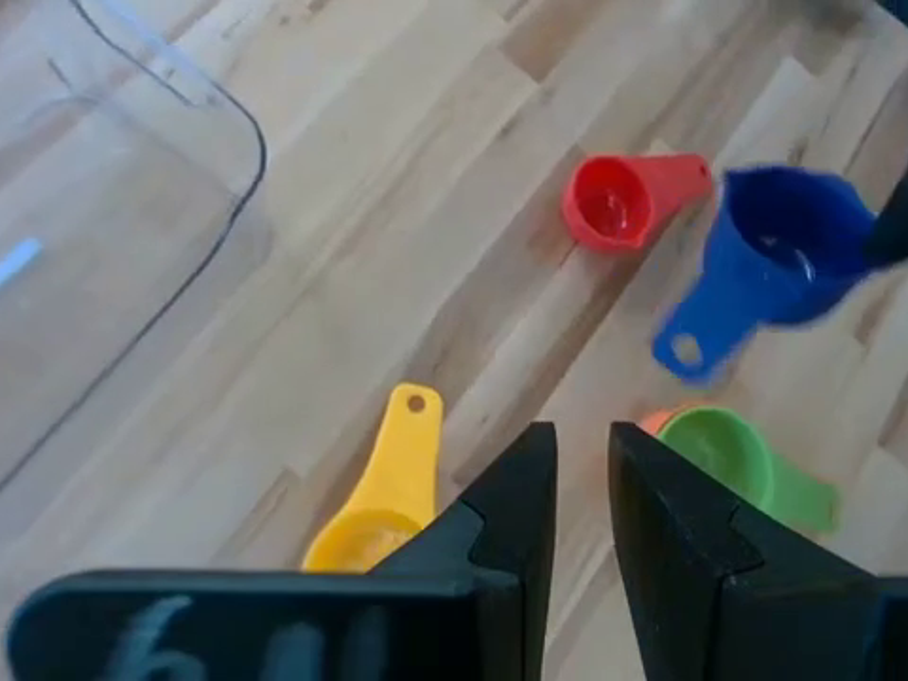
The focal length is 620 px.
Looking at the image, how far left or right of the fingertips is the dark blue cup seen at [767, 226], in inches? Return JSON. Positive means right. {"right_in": 4}
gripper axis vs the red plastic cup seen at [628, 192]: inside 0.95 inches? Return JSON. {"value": false}
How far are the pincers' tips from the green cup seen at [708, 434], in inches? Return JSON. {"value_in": 12}
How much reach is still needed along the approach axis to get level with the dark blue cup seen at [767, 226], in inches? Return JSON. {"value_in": 8}
